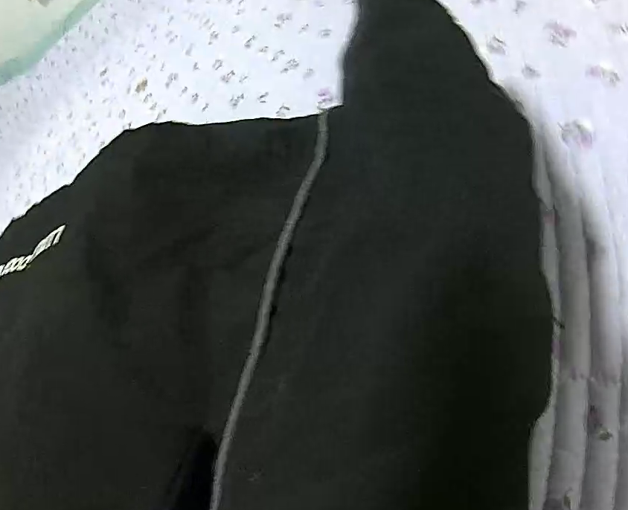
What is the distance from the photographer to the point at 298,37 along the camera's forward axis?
333 mm

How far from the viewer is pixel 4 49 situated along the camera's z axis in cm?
95.7

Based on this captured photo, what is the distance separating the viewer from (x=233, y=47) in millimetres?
396

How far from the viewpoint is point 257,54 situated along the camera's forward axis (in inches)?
14.29

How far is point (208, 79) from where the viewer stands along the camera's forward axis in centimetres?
39.7

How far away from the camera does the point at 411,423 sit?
2.97 inches

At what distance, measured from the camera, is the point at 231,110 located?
1.132 ft
